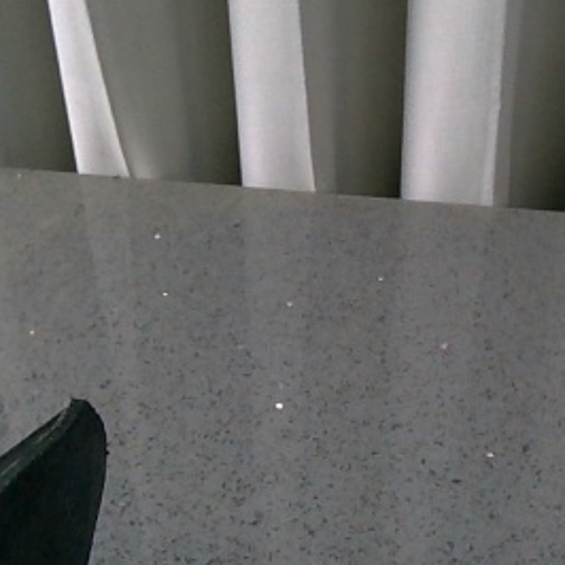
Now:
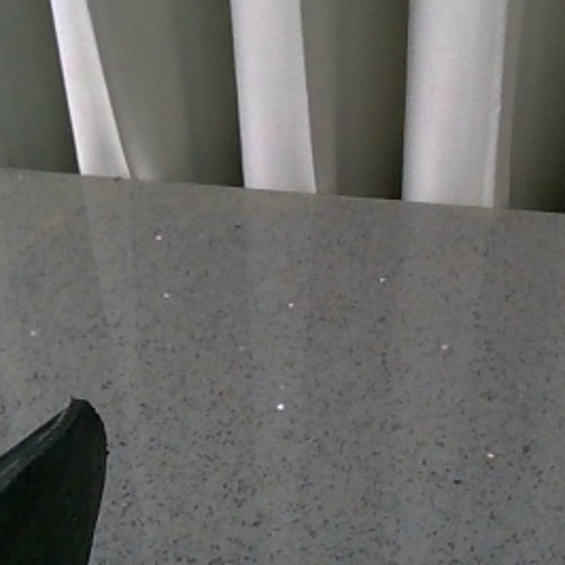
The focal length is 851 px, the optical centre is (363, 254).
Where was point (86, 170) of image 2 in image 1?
[84, 169]
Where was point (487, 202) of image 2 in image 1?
[486, 201]
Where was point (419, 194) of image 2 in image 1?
[418, 192]
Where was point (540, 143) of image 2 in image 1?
[539, 141]
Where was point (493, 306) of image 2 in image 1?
[493, 305]
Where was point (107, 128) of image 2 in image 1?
[105, 127]
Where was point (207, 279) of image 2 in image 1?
[205, 278]
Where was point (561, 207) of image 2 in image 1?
[560, 205]
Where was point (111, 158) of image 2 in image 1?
[109, 156]
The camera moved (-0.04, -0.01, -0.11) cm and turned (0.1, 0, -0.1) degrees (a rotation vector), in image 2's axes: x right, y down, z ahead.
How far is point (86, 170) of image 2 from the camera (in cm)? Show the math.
In image 1: (84, 169)
Lens distortion: small
Without the rotation = (84, 169) rotated by (-0.1, 0, 0.1) degrees = (84, 170)
Parallax in x = 84 - 86 = -2 px, too small to triangulate
Depth ≈ 70.0 cm
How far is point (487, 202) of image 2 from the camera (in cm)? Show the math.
In image 1: (486, 201)
Lens distortion: small
Without the rotation = (486, 201) rotated by (-0.1, 0, 0.1) degrees = (486, 203)
Parallax in x = 486 - 487 = -1 px, too small to triangulate
Depth ≈ 66.5 cm
